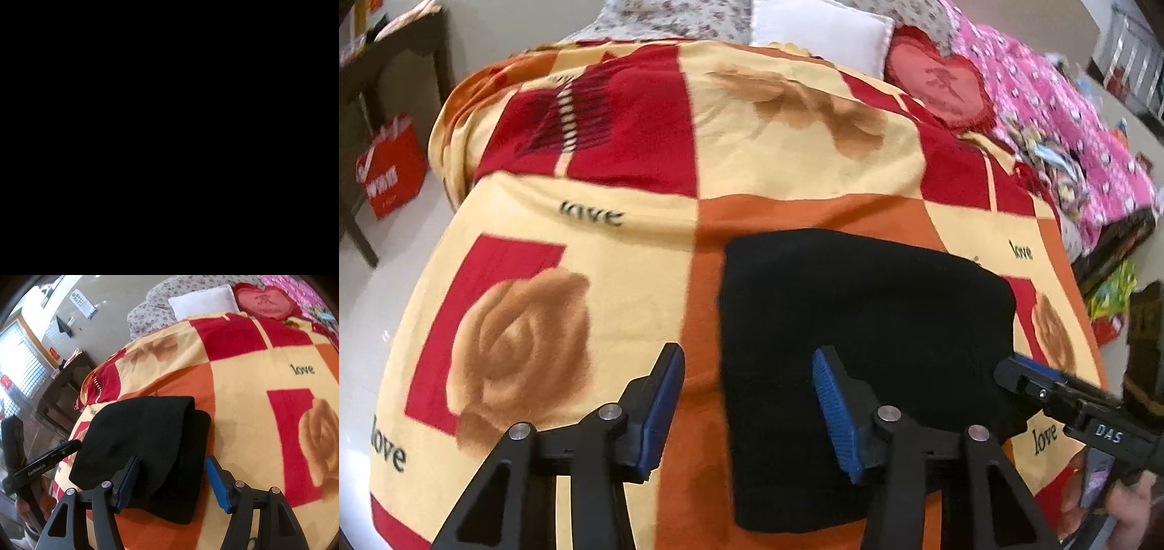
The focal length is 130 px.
Query: How far back from the lens is the pants seen at (x=148, y=444)?
Result: about 12.8 centimetres
Query: What's the camera depth reading for the dark wooden table seen at (x=64, y=389)?
Result: about 169.7 centimetres
Query: Please compare the spot at pixel (x=218, y=526) and the spot at pixel (x=210, y=361) and say which is nearer to the camera.
Result: the spot at pixel (x=218, y=526)
Query: is the spot at pixel (x=233, y=387) behind the spot at pixel (x=169, y=422) depth-wise
Answer yes or no.
Result: yes
